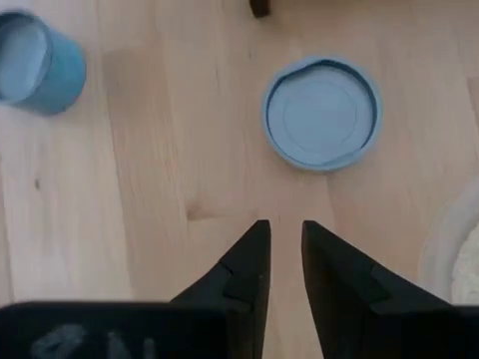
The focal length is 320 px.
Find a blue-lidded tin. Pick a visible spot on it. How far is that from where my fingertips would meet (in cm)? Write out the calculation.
Where the fingertips would meet: pixel (287, 234), depth ≈ 10.9 cm
Blue-lidded tin: pixel (28, 68), depth ≈ 20.8 cm
Forward = object depth - fingertip depth = 20.8 - 10.9 = 9.9 cm
Right of the fingertips ≈ -16.1 cm
Down from the fingertips ≈ -9.2 cm
Distance = sqrt(forward^2 + right^2 + down^2) = sqrt(9.9^2 + (-16.1)^2 + (-9.2)^2) = 21.0 cm
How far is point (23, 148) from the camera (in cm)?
23.5
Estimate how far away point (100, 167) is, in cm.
22.4
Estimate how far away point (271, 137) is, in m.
0.17
